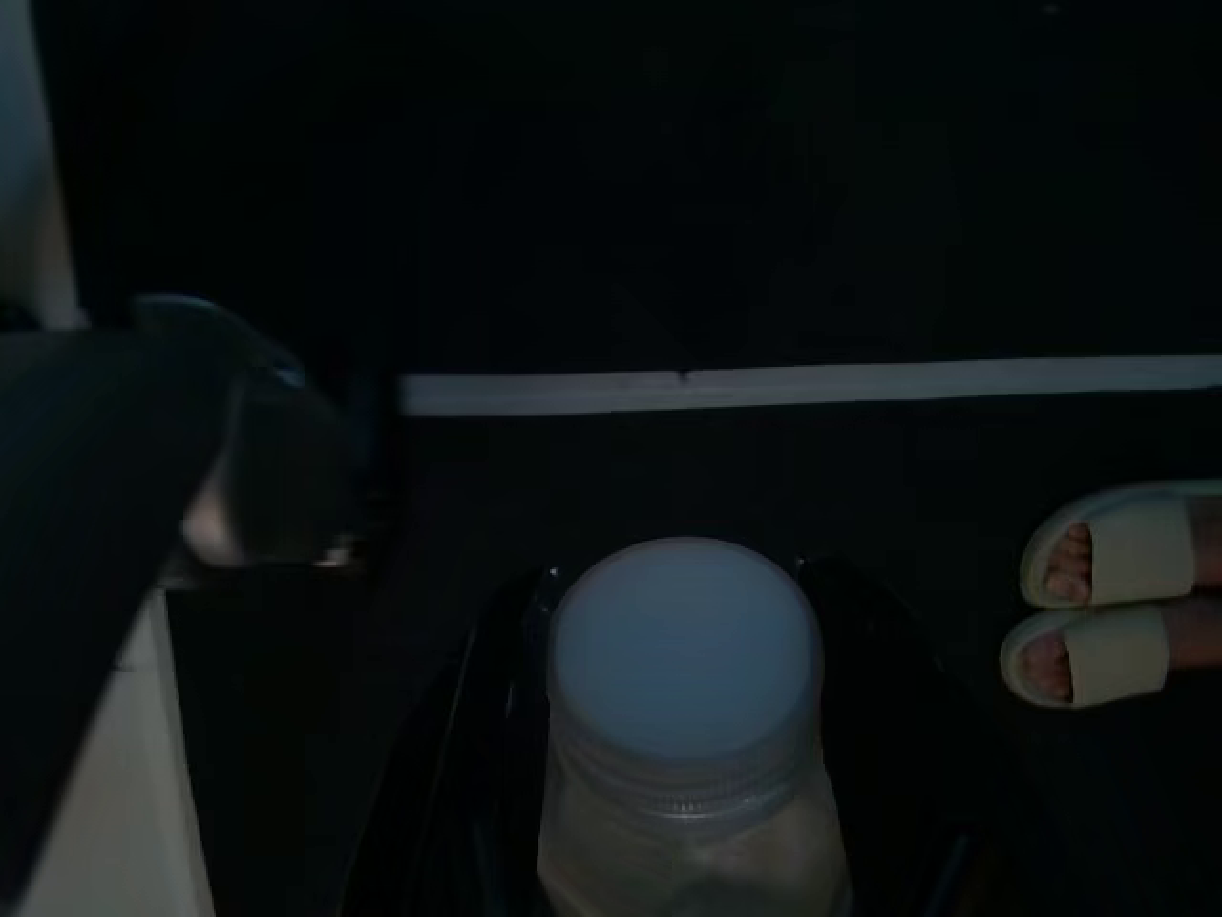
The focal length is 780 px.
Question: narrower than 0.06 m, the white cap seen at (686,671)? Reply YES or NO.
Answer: YES.

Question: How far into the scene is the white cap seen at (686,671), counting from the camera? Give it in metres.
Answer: 0.081 m.

